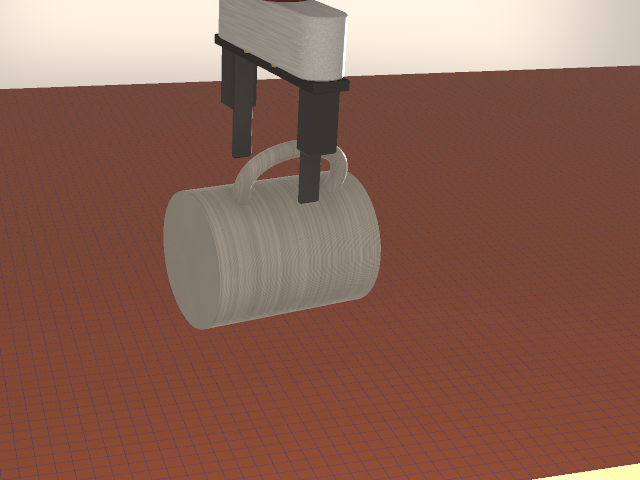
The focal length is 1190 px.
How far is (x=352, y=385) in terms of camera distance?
8.813 ft

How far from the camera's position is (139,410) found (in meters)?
2.544

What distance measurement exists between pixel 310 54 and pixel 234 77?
10.3 cm

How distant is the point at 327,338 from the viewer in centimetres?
290.0

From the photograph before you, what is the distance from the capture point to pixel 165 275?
3.209 meters

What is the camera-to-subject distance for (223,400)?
8.527 feet

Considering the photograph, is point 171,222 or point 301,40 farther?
point 171,222

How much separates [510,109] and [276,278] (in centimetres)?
437.2

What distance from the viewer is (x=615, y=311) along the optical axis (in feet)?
10.228

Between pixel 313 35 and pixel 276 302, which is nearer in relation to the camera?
pixel 313 35

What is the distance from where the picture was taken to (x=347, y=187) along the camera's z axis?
0.705 metres

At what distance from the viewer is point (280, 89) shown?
5.072m

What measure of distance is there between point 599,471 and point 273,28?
1.976 ft

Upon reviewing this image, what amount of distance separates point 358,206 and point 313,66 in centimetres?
11.2

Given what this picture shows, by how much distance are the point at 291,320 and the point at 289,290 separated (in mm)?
2310

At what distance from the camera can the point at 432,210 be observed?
3768mm

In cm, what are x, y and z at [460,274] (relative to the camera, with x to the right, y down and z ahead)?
(38.9, 9.5, 330.1)

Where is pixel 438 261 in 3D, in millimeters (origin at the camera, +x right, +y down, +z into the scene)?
(336, 61, 3382)

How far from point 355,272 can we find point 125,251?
8.900ft

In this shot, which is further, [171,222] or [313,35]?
[171,222]

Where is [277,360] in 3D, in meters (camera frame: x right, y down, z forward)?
(-0.099, 0.281, 2.783)
